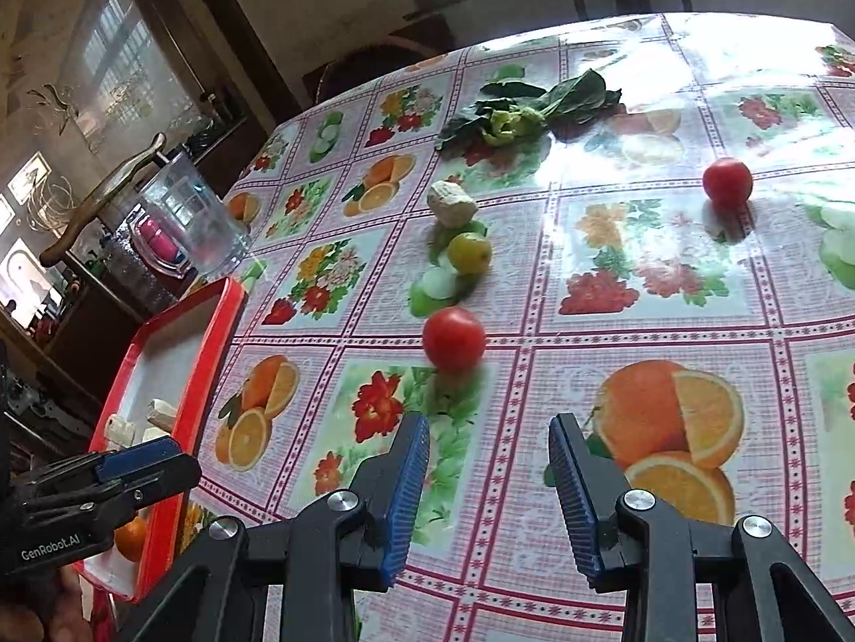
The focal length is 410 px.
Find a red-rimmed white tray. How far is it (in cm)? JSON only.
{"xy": [175, 353], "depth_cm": 34.4}
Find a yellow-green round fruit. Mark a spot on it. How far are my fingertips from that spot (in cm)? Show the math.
Where the fingertips would meet: at (487, 430), depth ≈ 12.9 cm
Yellow-green round fruit: at (467, 251), depth ≈ 23.7 cm
Ahead = object depth - fingertip depth = 23.7 - 12.9 = 10.8 cm
Right of the fingertips ≈ -1.0 cm
Down from the fingertips ≈ -7.5 cm
Distance = √(ahead² + right² + down²) = √(10.8² + (-1.0)² + (-7.5)²) = 13.2 cm
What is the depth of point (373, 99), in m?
0.47
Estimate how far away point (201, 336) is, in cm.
34.1
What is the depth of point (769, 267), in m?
0.17
